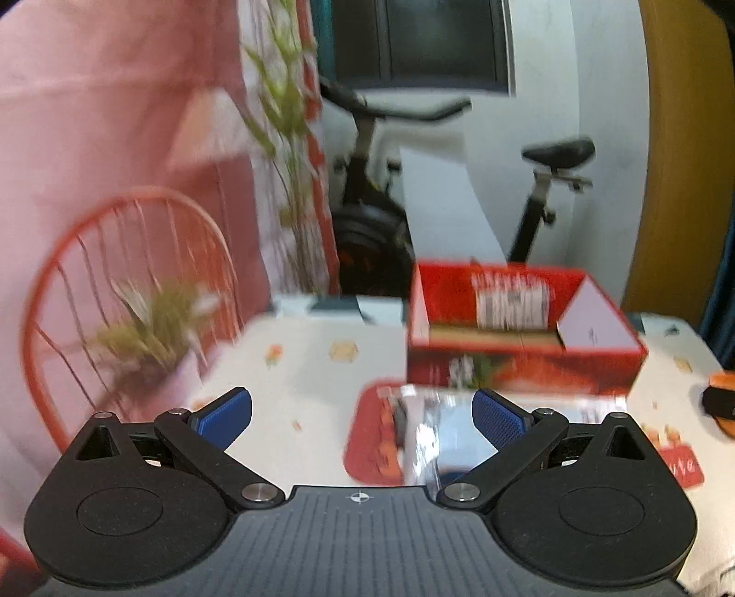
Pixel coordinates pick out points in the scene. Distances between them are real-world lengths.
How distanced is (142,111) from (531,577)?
1.598 ft

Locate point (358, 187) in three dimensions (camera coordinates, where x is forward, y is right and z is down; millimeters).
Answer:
(1055, -13, -393)

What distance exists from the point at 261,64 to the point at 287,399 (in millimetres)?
628

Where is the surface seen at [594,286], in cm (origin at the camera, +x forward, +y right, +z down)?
(46.1, 37.5, -3.7)

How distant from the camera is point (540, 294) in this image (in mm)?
524

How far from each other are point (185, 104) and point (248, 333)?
0.417 metres

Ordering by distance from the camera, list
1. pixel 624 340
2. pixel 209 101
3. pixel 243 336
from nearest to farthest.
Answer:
1. pixel 624 340
2. pixel 209 101
3. pixel 243 336

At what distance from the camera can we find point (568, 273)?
0.498m

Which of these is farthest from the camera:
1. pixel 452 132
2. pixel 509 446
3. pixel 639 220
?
pixel 452 132

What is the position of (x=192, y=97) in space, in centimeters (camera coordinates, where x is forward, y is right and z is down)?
(38.4, -24.6, -30.8)

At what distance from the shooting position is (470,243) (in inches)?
41.56

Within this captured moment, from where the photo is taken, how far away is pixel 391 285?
1169mm

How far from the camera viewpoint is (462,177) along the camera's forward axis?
115.0 cm

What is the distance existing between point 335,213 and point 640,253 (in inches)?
36.98

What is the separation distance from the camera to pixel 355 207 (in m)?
1.083

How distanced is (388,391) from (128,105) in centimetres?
51.3

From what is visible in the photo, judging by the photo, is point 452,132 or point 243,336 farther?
point 452,132

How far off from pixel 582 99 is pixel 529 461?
1424 millimetres

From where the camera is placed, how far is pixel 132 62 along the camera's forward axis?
10.18 inches

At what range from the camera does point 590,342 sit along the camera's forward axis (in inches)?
17.04

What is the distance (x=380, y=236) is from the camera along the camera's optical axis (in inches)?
43.33

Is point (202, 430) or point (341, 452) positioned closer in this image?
point (202, 430)

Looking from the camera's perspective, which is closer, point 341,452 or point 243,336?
point 341,452
